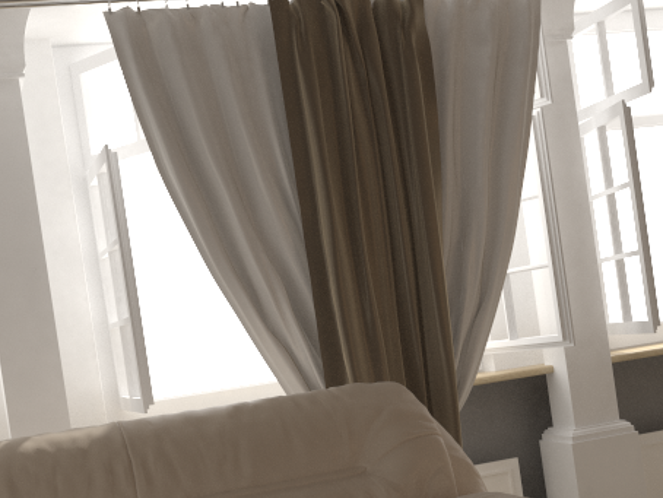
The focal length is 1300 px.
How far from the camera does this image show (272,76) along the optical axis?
4.48 m

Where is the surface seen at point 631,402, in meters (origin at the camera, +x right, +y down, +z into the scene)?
(1.30, 0.66, 5.53)

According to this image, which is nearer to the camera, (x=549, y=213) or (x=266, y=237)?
(x=266, y=237)

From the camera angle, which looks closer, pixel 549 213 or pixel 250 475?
pixel 250 475

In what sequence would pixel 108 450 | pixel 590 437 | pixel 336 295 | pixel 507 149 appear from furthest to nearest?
pixel 590 437
pixel 507 149
pixel 336 295
pixel 108 450

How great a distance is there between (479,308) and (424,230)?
40cm

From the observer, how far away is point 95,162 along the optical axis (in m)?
4.75

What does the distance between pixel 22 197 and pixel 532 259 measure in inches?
79.3

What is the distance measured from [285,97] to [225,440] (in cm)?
134

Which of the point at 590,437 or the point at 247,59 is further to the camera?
the point at 590,437

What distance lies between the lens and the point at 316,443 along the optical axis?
3.62m

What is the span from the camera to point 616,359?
5261 mm

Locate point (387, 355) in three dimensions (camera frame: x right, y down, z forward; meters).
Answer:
(0.19, 0.37, 4.43)

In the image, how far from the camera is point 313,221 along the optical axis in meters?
4.40

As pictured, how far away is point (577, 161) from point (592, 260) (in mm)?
401

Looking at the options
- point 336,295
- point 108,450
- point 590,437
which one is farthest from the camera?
point 590,437

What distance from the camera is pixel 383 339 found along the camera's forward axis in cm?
443

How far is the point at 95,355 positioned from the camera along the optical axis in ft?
16.2

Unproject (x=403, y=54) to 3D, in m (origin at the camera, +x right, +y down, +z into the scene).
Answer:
(0.25, -0.67, 4.52)

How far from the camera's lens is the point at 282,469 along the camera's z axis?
357cm

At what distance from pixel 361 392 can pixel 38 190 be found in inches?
69.1

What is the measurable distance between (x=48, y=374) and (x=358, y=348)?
109 centimetres

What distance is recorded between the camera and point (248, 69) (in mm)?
4467
